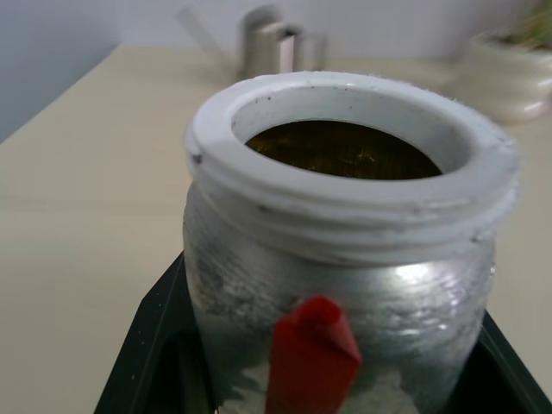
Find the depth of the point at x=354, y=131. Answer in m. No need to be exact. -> 0.07
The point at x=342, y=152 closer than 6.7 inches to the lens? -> Yes
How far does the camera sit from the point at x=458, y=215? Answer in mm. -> 60
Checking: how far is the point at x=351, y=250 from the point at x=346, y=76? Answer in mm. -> 34
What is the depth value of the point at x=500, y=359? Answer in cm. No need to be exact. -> 6
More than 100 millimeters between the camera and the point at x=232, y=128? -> No
